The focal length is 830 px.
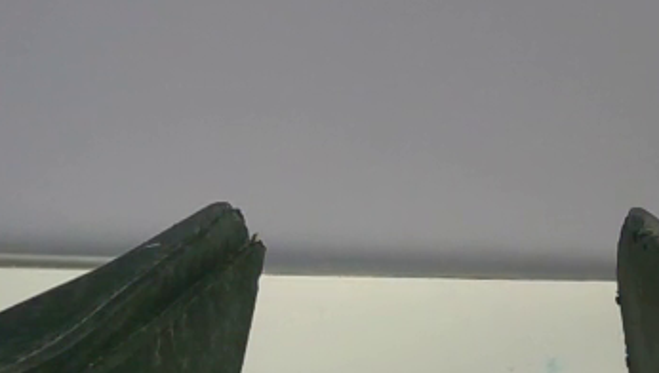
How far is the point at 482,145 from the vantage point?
1.785 feet

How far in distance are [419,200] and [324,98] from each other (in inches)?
4.48

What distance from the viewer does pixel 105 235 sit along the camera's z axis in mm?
618

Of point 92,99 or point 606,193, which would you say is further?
point 606,193

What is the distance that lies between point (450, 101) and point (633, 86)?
0.386ft

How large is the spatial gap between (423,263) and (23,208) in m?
0.282

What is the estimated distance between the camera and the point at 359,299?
611mm

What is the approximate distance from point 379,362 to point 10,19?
31.4 centimetres

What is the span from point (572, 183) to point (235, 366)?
18.35 inches

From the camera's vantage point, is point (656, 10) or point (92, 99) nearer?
point (656, 10)

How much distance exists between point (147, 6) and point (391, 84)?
0.486 ft

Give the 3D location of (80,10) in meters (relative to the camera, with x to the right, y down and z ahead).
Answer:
(-0.136, -0.099, 0.480)

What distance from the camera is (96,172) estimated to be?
57.4cm

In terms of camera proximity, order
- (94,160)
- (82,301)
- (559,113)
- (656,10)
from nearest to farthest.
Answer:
1. (82,301)
2. (656,10)
3. (559,113)
4. (94,160)

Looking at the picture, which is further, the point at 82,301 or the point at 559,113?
the point at 559,113

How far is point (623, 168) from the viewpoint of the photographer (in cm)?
55.6

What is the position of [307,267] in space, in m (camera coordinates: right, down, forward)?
(-0.014, 0.060, 0.635)

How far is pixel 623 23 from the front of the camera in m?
0.469

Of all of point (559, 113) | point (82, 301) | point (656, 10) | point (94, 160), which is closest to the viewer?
point (82, 301)

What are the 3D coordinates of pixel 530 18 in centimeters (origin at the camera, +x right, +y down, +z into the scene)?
(11.8, -9.9, 46.9)

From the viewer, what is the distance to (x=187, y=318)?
119mm

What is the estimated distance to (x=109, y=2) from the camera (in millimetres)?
476

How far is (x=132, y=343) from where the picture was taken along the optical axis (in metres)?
0.102
